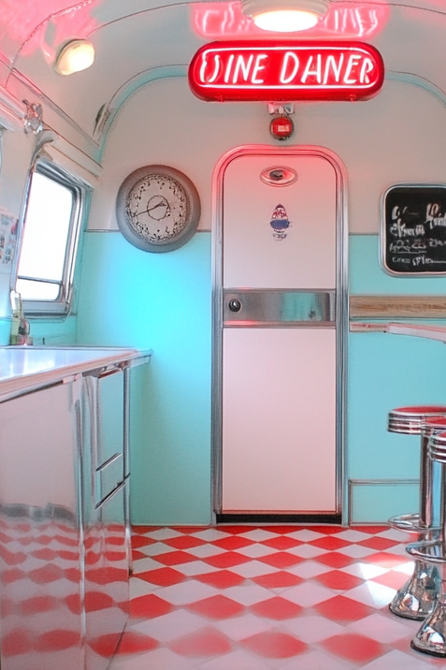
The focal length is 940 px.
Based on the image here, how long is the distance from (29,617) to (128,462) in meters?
1.66

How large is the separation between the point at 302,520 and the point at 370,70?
282 centimetres

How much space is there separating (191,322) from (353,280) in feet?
3.42

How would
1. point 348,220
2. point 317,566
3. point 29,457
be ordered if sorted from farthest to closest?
1. point 348,220
2. point 317,566
3. point 29,457

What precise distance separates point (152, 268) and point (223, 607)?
7.68 ft

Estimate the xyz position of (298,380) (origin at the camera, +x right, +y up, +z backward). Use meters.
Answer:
(0.47, -0.28, -5.87)

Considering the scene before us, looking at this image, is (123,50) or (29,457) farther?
(123,50)

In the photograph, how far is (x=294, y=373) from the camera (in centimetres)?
587

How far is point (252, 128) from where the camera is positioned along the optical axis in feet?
19.1

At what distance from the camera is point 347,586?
4.55m

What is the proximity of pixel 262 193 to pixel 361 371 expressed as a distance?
126 centimetres

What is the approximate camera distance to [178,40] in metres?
5.17

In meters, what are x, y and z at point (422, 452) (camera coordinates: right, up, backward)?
(0.88, -0.52, -4.13)

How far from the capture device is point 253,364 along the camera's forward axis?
19.3 ft

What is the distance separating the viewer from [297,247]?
586 cm

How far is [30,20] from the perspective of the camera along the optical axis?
385 cm

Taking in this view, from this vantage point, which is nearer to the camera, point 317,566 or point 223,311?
point 317,566

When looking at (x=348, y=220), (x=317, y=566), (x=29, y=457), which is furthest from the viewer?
(x=348, y=220)

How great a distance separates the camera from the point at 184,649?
374 centimetres

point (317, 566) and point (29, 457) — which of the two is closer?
point (29, 457)

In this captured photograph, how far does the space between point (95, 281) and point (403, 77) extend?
226 centimetres

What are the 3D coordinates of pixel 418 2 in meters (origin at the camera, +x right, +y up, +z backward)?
(0.92, 1.57, -4.38)

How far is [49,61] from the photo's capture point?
434 cm
